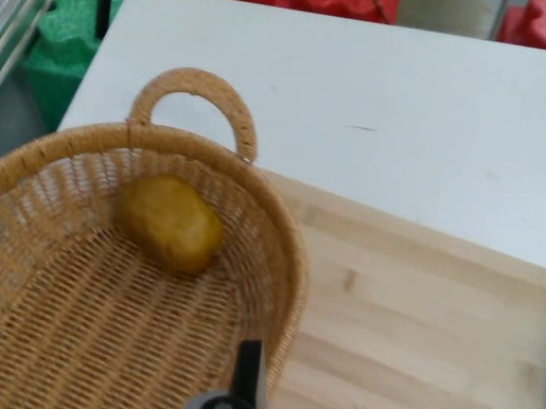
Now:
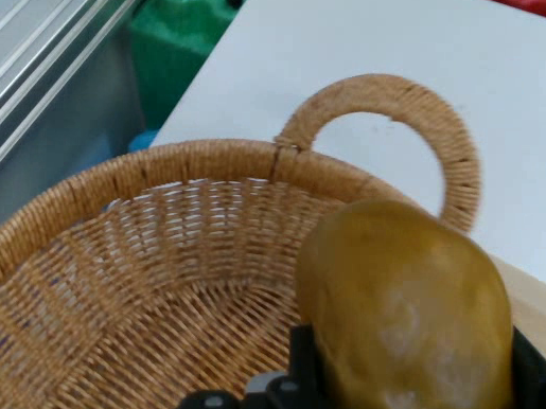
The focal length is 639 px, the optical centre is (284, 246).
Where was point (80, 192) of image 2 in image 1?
[1, 171]
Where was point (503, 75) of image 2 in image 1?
[303, 60]
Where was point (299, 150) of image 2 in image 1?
[143, 124]
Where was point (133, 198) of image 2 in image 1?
[38, 173]
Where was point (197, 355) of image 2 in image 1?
[102, 272]
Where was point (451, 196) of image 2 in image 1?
[238, 136]
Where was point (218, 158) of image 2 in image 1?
[90, 137]
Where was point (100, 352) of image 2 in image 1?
[35, 280]
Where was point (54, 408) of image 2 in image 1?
[10, 318]
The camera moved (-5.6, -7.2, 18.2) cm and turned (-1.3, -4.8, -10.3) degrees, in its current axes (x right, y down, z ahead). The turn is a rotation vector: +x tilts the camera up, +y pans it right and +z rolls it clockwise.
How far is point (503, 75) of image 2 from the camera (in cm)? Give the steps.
Same point in image 1: (303, 60)
Lens distortion: small
With the camera's turn undone = (303, 60) rotated by (1.3, 4.8, 10.3) degrees = (392, 54)
Disparity in x = 392 - 503 = -111 px
Pixels from centre = 392 - 284 = 108 px
Depth = (focal length * move right - pixels from centre * move ahead) / disparity = (639 * (-5.6) - 108 * 18.2) / (-111) = (-3578.4 - 1965.6) / (-111) = -5544 / (-111) = 49.9 cm
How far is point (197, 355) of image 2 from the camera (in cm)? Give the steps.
Same point in image 1: (102, 272)
Lens distortion: small
With the camera's turn undone = (102, 272) rotated by (1.3, 4.8, 10.3) degrees = (158, 230)
Disparity in y = 230 - 355 = -125 px
Pixels from centre = 230 - 246 = -16 px
Depth = (focal length * move down - pixels from centre * move ahead) / disparity = (639 * (-7.2) - (-16) * 18.2) / (-125) = (-4600.8 - (-291.2)) / (-125) = -4309.6 / (-125) = 34.5 cm
